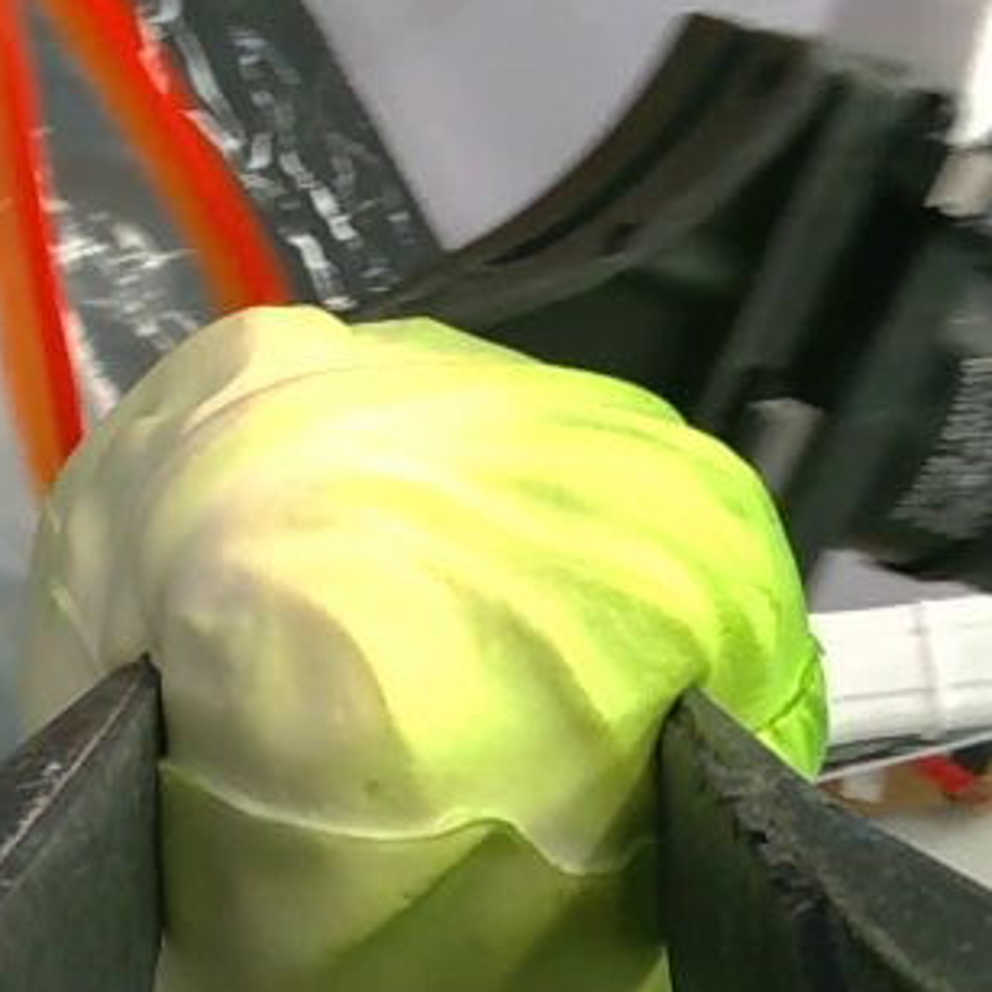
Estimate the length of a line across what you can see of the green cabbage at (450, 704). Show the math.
Real size: about 8.6 cm
Edge pixels: (24, 704), (825, 704)
Size in the image = 825 - 24 = 801 px
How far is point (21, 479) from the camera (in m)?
0.488
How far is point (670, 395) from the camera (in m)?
0.226
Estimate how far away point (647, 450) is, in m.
0.146
